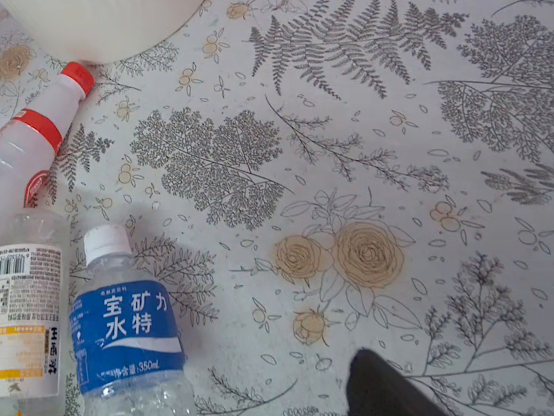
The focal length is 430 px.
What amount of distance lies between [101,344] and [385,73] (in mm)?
267

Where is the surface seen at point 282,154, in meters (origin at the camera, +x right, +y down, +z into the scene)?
(0.001, -0.037, 0.331)

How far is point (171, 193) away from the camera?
32.5cm

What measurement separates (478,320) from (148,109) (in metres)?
0.254

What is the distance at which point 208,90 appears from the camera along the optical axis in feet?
1.159

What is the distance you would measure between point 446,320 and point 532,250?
62 millimetres

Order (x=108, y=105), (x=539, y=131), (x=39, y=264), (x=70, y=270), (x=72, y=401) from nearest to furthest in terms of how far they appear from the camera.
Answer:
1. (x=39, y=264)
2. (x=72, y=401)
3. (x=70, y=270)
4. (x=539, y=131)
5. (x=108, y=105)

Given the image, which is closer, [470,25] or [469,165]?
[469,165]

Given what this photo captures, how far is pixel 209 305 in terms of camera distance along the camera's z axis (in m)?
0.298

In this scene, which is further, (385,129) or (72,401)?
(385,129)

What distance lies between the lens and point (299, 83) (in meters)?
0.350

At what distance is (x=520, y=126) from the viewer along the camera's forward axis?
33.2 cm

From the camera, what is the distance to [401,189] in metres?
0.320

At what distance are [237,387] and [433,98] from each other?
0.225 metres

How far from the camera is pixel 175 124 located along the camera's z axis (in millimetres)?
344

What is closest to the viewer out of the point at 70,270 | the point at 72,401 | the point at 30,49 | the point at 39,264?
the point at 39,264

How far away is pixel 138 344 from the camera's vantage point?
0.769ft

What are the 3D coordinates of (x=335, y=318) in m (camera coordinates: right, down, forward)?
(0.030, 0.060, 0.295)

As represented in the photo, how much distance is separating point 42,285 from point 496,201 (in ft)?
0.938

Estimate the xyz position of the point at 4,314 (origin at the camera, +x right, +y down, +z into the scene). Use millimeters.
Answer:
(-166, 65, 241)

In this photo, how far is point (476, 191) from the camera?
12.55 inches

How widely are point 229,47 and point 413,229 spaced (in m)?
0.192

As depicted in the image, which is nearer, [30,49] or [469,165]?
[469,165]
